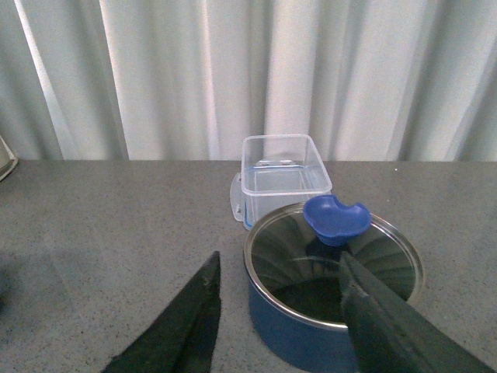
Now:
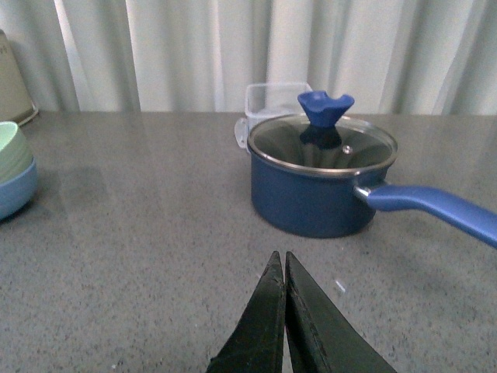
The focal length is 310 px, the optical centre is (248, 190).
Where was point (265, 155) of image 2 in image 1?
[265, 290]
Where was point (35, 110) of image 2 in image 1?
[14, 161]
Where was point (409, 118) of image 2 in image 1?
[419, 166]
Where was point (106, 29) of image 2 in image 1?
[90, 76]
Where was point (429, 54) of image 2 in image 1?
[441, 102]
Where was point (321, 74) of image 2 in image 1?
[323, 122]
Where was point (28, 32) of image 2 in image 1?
[4, 81]
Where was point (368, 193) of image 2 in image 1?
hidden
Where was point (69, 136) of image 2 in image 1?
[48, 199]
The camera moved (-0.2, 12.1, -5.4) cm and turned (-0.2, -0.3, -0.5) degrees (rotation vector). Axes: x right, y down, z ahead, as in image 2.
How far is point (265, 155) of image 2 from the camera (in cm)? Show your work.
Match in image 1: (265, 290)
Lens distortion: small
Corrected for the turn = (265, 290) rotated by (0.2, 0.3, 0.5) degrees = (266, 289)
Parallax in y = 289 − 155 = 134 px
Pixels from centre = 289 − 190 = 99 px
Depth = (focal length × move down − pixels from centre × move ahead) ÷ parallax = (310 × 12.1 − 99 × (-5.4)) ÷ 134 = (3751 − (-534.6)) ÷ 134 = 4285.6 ÷ 134 = 32.0 cm
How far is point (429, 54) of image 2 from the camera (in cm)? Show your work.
Match in image 1: (441, 102)
Lens distortion: small
Corrected for the turn = (441, 102) rotated by (0.2, 0.3, 0.5) degrees = (444, 102)
Parallax in y = 102 − 54 = 48 px
Pixels from centre = 102 − 190 = -88 px
Depth = (focal length × move down − pixels from centre × move ahead) ÷ parallax = (310 × 12.1 − (-88) × (-5.4)) ÷ 48 = (3751 − 475.2) ÷ 48 = 3275.8 ÷ 48 = 68.2 cm
